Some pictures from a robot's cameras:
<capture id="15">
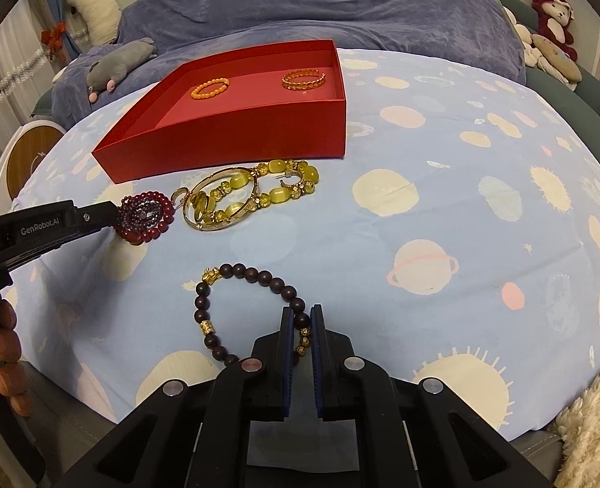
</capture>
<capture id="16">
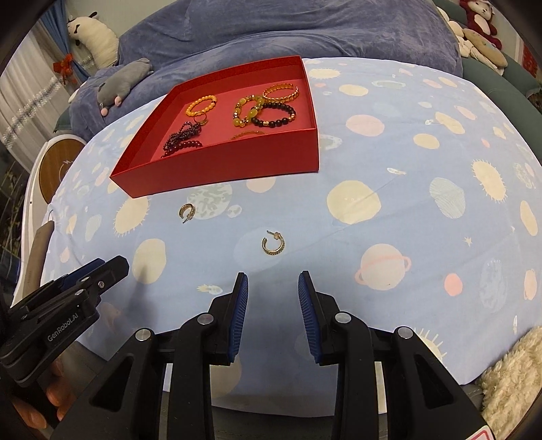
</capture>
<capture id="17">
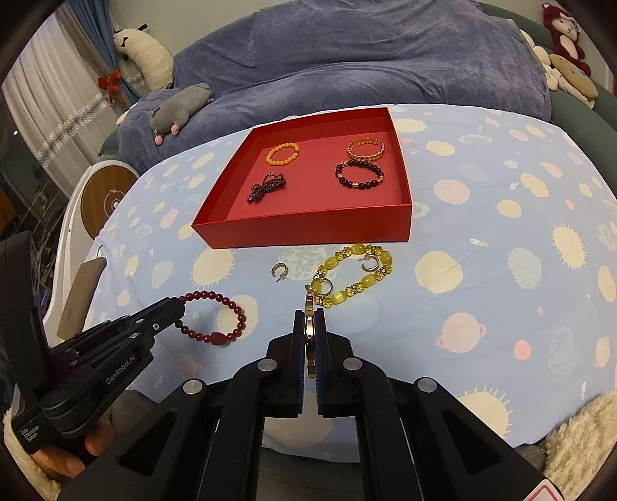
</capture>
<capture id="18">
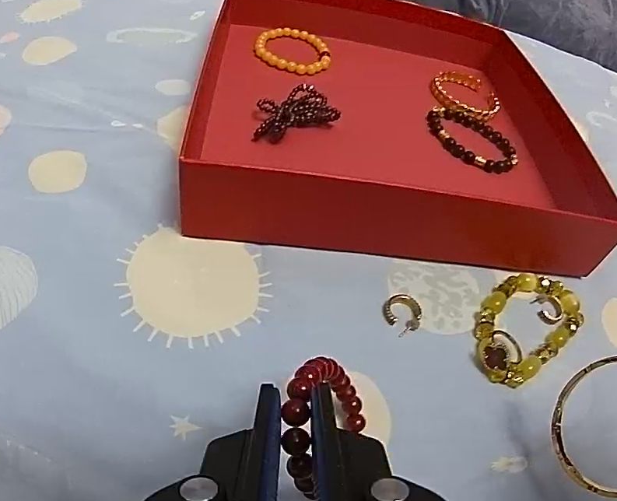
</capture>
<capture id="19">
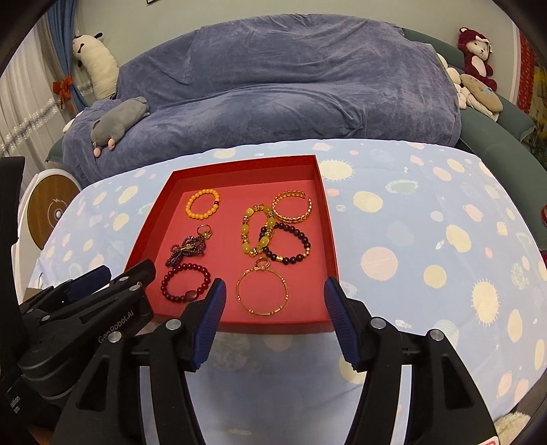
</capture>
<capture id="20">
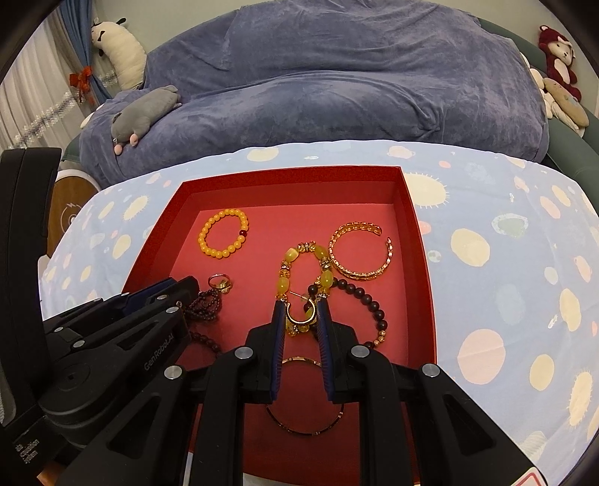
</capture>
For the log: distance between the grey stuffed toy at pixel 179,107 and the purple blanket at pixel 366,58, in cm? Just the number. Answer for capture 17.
98.6
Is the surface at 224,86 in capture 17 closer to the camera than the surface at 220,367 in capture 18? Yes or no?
no
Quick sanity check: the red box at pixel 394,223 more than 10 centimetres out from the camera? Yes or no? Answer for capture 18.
yes
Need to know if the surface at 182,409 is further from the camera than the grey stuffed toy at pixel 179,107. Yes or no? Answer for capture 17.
no
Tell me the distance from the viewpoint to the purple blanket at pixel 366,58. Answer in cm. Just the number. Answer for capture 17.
84.6
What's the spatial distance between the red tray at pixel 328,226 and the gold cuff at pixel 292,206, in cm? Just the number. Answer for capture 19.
9.7
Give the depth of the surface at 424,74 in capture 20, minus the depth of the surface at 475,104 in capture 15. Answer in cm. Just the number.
43.3
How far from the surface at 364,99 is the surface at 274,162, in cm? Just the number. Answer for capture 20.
50.9
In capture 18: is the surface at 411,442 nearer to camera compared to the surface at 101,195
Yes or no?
yes
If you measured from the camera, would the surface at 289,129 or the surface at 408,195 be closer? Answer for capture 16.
surface at 408,195
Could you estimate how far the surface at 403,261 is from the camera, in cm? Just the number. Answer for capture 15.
13.6
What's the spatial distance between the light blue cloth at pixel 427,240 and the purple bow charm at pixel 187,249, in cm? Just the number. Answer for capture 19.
32.8
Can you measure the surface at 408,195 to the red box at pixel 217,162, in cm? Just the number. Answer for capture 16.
17.7
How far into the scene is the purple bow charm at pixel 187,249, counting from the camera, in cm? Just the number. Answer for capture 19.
26.4
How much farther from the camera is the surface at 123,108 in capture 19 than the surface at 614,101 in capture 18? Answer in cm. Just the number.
37.4
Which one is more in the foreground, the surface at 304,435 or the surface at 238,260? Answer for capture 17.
surface at 304,435
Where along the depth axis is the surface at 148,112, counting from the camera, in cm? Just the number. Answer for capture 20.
76.9
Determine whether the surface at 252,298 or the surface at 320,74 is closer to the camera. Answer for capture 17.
surface at 252,298
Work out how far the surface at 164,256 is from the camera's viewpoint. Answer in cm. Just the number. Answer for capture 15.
15.8
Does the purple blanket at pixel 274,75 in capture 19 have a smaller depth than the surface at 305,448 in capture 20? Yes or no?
no
